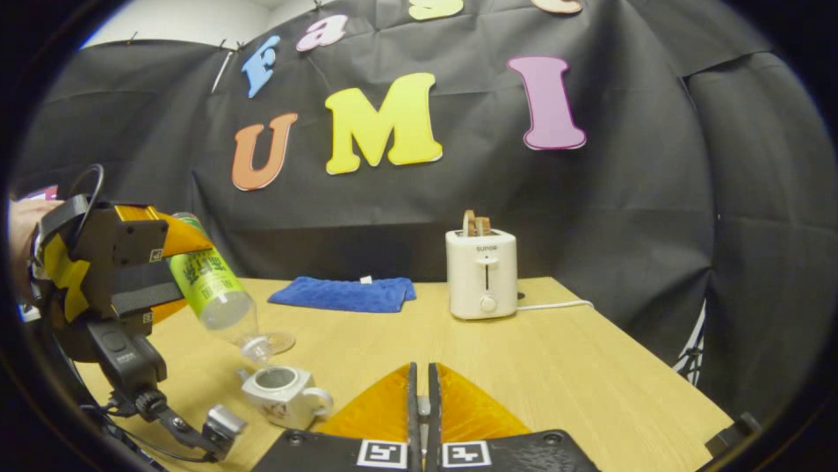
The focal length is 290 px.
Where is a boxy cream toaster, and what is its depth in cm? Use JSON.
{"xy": [480, 245], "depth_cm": 48.9}
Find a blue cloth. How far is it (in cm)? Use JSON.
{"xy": [382, 295], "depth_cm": 68.3}
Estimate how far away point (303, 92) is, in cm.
82.6
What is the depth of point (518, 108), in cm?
60.5
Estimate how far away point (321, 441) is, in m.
0.069
